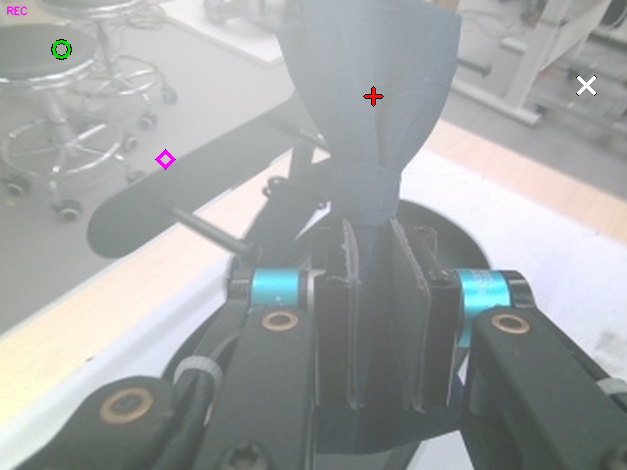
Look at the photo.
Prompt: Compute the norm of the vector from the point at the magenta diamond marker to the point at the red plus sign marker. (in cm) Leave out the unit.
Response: 146

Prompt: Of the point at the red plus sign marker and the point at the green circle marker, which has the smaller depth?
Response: point at the red plus sign marker

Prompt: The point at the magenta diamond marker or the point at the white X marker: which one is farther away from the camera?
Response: point at the white X marker

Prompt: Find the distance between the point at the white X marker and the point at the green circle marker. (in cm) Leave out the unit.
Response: 229

